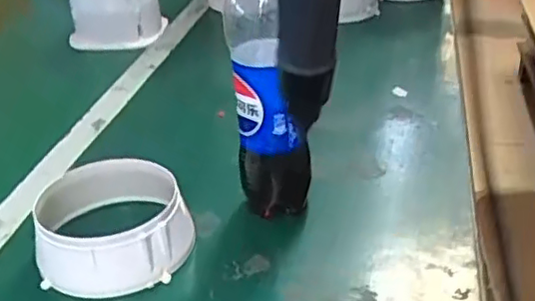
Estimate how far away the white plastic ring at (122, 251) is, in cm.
53.2
